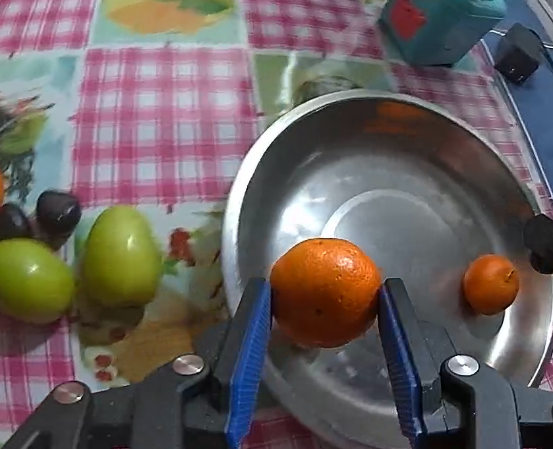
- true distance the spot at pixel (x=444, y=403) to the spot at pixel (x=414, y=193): 22.0 cm
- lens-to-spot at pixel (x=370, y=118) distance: 25.7 cm
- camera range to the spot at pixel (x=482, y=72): 35.0 cm
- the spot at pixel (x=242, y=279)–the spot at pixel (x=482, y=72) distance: 32.5 cm
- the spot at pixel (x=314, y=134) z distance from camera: 24.2 cm
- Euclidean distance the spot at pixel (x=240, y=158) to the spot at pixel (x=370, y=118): 9.0 cm
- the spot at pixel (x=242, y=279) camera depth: 19.1 cm
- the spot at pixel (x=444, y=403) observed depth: 6.8 cm
